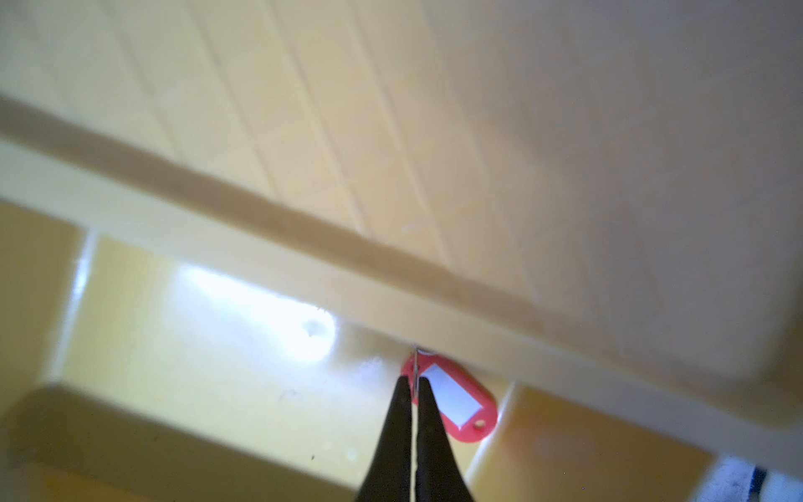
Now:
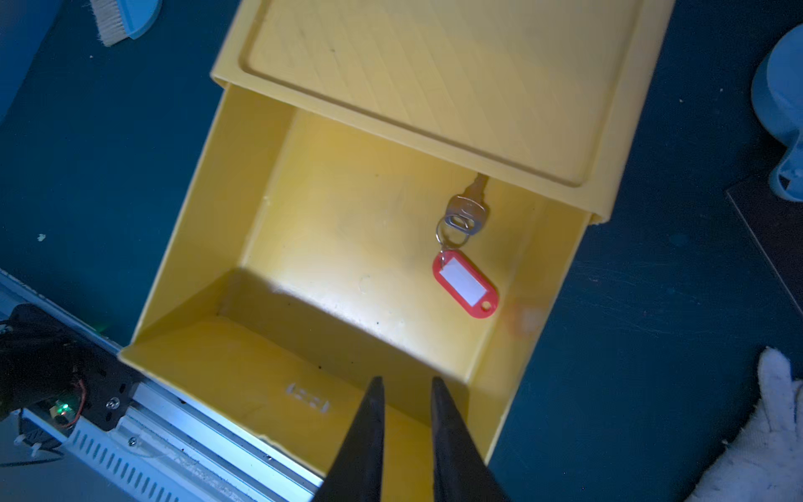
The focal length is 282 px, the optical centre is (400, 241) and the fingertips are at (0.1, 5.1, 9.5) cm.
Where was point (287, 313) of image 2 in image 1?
[155, 451]
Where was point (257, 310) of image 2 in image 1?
[96, 449]
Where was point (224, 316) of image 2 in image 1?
[32, 463]
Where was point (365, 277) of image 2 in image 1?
[289, 393]
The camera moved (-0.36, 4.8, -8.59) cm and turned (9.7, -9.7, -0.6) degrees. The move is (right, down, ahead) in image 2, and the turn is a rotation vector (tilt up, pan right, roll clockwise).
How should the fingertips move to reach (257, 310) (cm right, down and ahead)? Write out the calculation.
Match in image 1: (96, 449)
Lens distortion: small
With the camera's turn undone = (96, 449) rotated by (-9.7, 9.7, 0.6) degrees = (150, 487)
Disparity in y = 487 - 310 = 177 px
Pixels from centre = 487 - 241 = 246 px
Depth = (focal length * move down - pixels from centre * move ahead) / disparity = (282 * 4.8 - 246 * (-8.59)) / 177 = (1353.6 - (-2113.14)) / 177 = 3466.74 / 177 = 19.6 cm
Right of the camera ≈ -10.0 cm
Down from the camera ≈ 4.5 cm
Offset = (right, down, depth) - fingertips = (-10.0, 4.5, 19.6) - (0.1, 5.1, 9.5) = (-10.1, -0.6, 10.1) cm
Would closing now pinch that exact spot? no
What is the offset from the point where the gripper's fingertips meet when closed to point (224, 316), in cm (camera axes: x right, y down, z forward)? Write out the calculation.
Match in image 1: (32, 463)
Lens distortion: small
With the camera's turn undone = (32, 463) rotated by (-9.7, 9.7, 0.6) degrees = (97, 494)
Disparity in y = 494 - 316 = 178 px
Pixels from centre = 494 - 241 = 253 px
Depth = (focal length * move down - pixels from centre * move ahead) / disparity = (282 * 4.8 - 253 * (-8.59)) / 178 = (1353.6 - (-2173.27)) / 178 = 3526.87 / 178 = 19.8 cm
Right of the camera ≈ -12.4 cm
Down from the camera ≈ 5.0 cm
Offset = (right, down, depth) - fingertips = (-12.4, 5.0, 19.8) - (0.1, 5.1, 9.5) = (-12.5, -0.1, 10.3) cm
Would closing now pinch that exact spot? no
